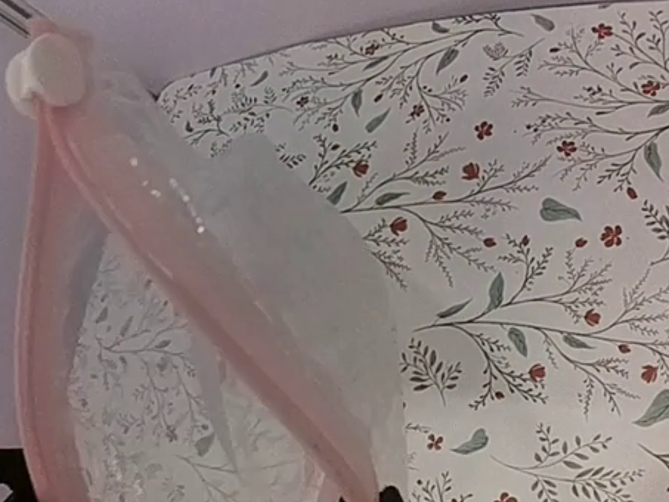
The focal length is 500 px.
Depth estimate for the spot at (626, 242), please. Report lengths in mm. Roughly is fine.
310 mm from the camera.
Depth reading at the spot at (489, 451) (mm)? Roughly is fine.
Approximately 315 mm.
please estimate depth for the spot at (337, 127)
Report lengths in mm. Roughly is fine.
Somewhere near 488 mm.
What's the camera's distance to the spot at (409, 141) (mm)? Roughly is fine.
Estimated at 436 mm.
